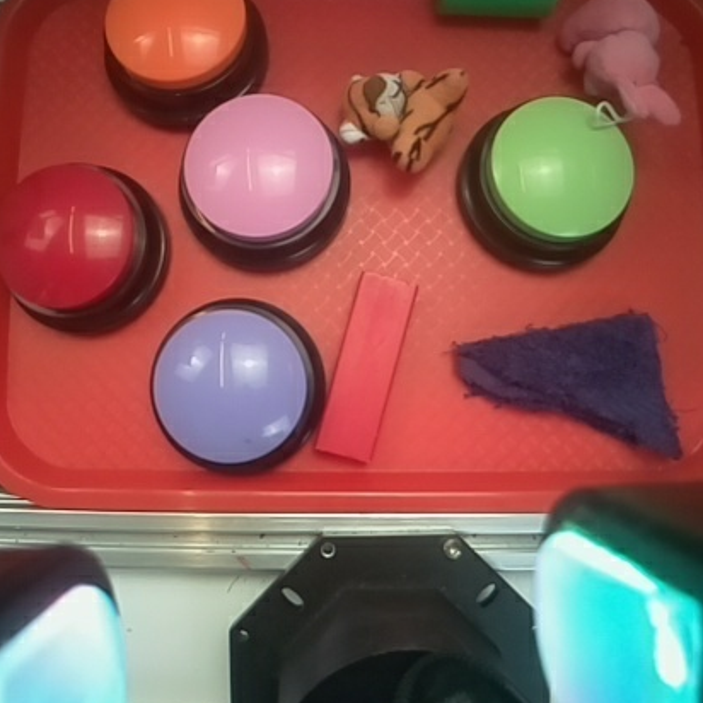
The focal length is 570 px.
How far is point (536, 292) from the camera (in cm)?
29.7
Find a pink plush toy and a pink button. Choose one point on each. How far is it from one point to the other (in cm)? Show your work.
Pink plush toy: at (621, 50), depth ≈ 26.7 cm
Pink button: at (265, 169), depth ≈ 27.0 cm
Difference in the image plane ≈ 18.7 cm
Depth difference = 27.0 - 26.7 = 0.3 cm
Distance = √(difference in the image plane² + depth difference²) = √(18.7² + 0.3²) = 18.7 cm
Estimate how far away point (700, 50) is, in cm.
30.0
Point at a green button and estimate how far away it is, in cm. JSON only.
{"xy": [557, 173], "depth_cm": 26.2}
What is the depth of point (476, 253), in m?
0.298
